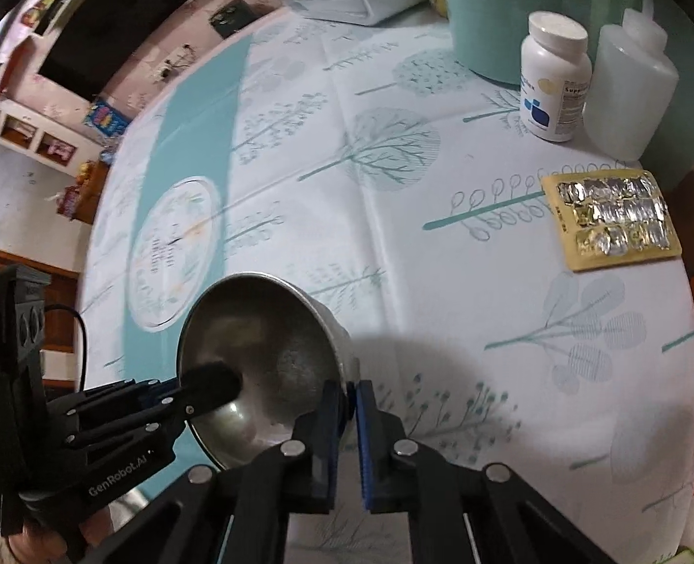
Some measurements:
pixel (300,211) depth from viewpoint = 24.9 centimeters
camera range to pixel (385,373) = 18.7 centimeters
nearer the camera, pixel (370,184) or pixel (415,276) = pixel (415,276)
